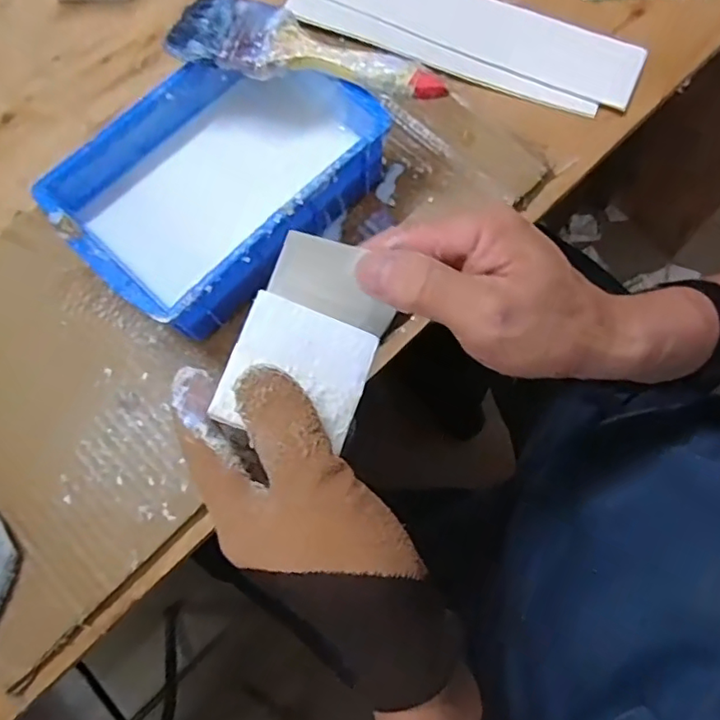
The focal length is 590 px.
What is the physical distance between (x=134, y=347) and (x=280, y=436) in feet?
0.666

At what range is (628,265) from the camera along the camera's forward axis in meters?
1.266

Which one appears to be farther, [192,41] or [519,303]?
[192,41]

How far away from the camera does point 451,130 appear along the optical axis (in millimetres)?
448

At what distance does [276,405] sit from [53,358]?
237 mm

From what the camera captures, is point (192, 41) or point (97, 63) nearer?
point (192, 41)

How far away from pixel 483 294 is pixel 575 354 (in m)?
0.058

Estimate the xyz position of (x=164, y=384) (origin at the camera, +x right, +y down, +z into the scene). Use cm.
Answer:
(-13.2, 1.7, 41.0)

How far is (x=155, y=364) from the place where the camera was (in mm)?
413

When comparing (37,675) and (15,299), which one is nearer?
(37,675)

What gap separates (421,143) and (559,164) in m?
0.106

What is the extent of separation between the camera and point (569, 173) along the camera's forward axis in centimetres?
43.7

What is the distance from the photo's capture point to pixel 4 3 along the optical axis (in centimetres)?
53.0

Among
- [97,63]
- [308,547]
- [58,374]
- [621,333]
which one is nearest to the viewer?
[308,547]

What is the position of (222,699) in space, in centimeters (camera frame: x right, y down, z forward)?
(-23.5, 58.6, 102.1)

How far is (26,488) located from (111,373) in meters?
0.089

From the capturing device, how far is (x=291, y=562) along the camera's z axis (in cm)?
26.0

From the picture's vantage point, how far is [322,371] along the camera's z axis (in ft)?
0.965

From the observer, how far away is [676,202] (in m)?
1.105

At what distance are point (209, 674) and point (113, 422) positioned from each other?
0.818 metres

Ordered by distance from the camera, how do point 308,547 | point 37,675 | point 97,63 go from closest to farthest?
1. point 308,547
2. point 37,675
3. point 97,63

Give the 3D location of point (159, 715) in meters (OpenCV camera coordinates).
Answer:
(-0.307, 0.547, 0.917)

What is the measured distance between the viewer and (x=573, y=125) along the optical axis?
0.448m
